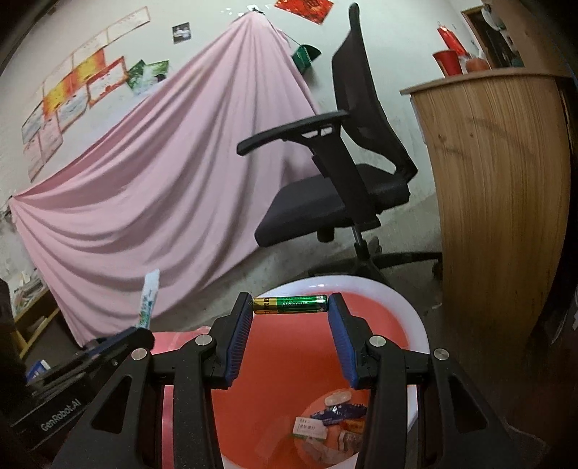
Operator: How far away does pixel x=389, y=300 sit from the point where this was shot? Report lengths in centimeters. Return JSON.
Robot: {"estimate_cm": 21.9}
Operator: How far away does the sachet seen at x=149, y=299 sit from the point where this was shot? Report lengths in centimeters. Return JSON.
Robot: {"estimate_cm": 14.4}
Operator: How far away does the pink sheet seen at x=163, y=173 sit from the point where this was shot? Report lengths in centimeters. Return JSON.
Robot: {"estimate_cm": 85.7}
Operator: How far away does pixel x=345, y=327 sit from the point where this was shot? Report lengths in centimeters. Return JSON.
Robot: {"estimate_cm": 8.8}
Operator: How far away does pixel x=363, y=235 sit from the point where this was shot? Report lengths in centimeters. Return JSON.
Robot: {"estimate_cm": 127.7}
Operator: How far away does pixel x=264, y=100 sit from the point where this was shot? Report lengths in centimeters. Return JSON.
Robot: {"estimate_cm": 88.2}
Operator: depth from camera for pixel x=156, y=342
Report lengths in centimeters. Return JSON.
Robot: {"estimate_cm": 30.4}
